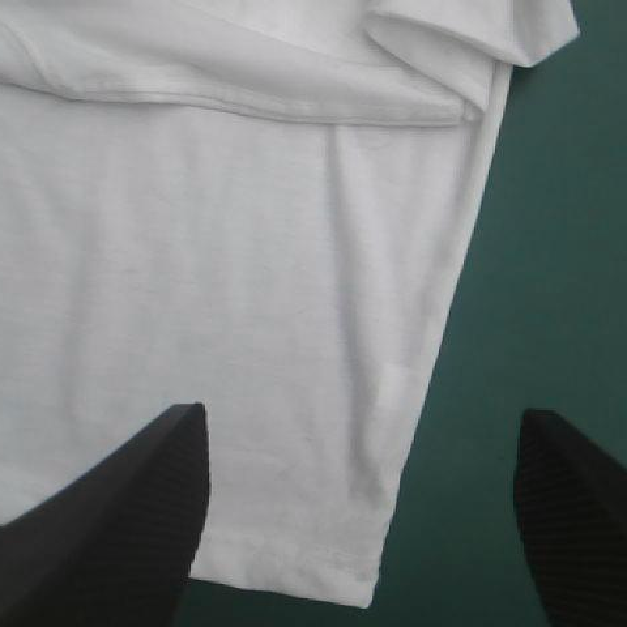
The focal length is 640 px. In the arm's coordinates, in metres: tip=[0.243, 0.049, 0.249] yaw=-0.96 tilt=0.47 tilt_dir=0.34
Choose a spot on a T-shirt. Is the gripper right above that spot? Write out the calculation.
T-shirt: pixel (210, 201)
Where the gripper would land: (307, 388)
Offset right in the picture ~ -0.044 m
Offset up in the picture ~ 0.081 m
Picture right, in the arm's axes = (cos(yaw), sin(yaw)) = (cos(-0.96), sin(-0.96)) = (0.574, -0.819)
Picture up, in the arm's axes = (-sin(yaw), cos(yaw)) = (0.819, 0.574)
Move = offset right * picture right + offset up * picture up = -0.044 * (0.574, -0.819) + 0.081 * (0.819, 0.574) = (0.041, 0.083) m
Target = tip + move = (0.243, 0.049) + (0.041, 0.083) = (0.284, 0.132) m
Distance to move = sqrt(0.041**2 + 0.083**2) = 0.093 m
Lined up (within 0.02 m)? 0.093 >= 0.02, so no
